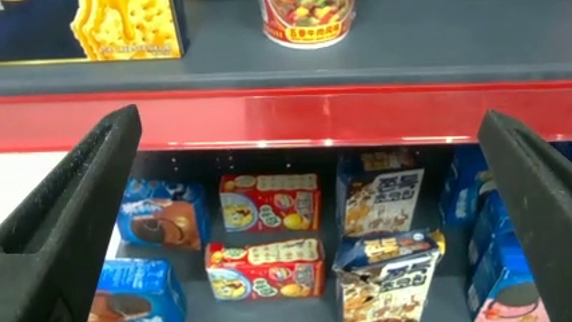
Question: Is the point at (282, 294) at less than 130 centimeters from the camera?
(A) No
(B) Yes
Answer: B

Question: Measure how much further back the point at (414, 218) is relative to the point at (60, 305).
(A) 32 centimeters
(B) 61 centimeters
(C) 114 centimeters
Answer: B

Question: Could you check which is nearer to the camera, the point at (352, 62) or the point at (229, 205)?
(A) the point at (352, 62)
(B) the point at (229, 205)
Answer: A

